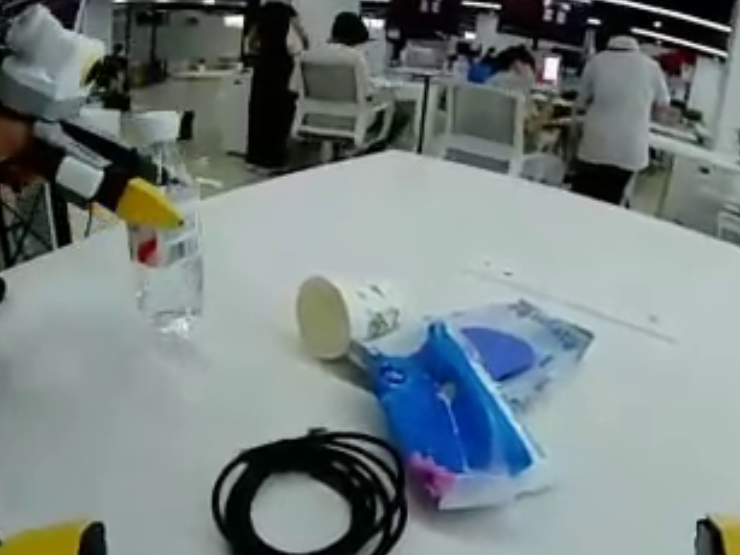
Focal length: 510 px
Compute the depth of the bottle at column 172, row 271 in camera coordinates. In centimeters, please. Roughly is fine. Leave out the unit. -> 37
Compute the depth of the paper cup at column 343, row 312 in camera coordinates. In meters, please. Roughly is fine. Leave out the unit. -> 0.41
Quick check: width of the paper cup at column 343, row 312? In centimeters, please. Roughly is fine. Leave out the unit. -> 6
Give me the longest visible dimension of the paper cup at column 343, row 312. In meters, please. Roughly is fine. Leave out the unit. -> 0.09
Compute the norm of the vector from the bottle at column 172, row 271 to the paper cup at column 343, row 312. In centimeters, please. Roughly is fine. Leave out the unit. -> 14
